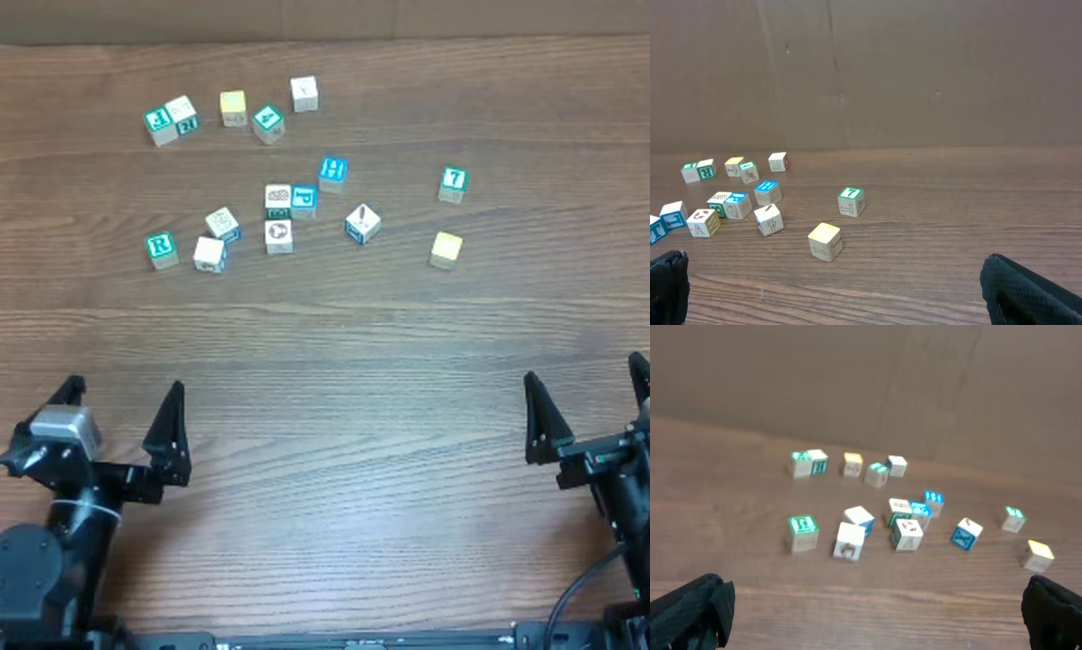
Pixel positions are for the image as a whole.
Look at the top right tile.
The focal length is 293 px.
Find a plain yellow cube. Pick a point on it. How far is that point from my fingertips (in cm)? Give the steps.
Where the fingertips would meet: pixel (842, 269), depth ≈ 9.5 cm
Plain yellow cube: pixel (824, 241), depth ≈ 34.1 cm
Forward = object depth - fingertip depth = 34.1 - 9.5 = 24.6 cm
Right of the fingertips ≈ -2.0 cm
Down from the fingertips ≈ 5.9 cm
Distance = √(forward² + right² + down²) = √(24.6² + (-2.0)² + 5.9²) = 25.4 cm
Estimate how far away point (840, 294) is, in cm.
30.9
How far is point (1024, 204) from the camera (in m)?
0.403
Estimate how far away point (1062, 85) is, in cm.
50.1
